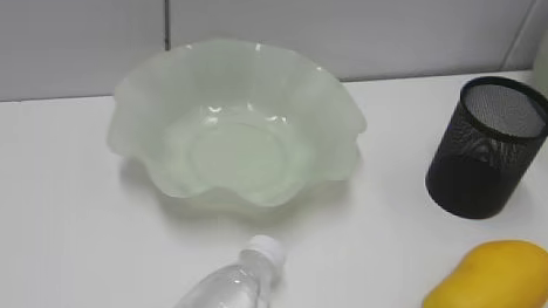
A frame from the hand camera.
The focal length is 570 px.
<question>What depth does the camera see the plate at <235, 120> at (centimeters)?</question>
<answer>around 55.6 centimeters</answer>
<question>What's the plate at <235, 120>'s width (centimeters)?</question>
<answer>around 20.7 centimeters</answer>
